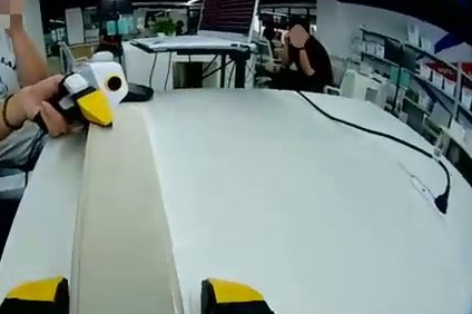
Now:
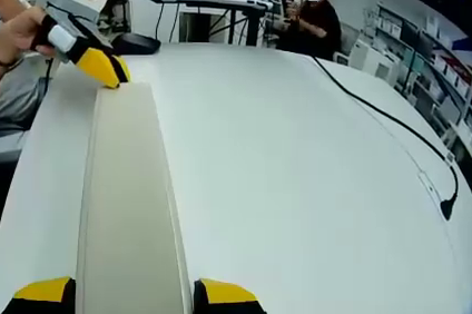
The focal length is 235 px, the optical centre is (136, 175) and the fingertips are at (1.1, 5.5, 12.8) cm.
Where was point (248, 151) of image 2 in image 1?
[237, 178]
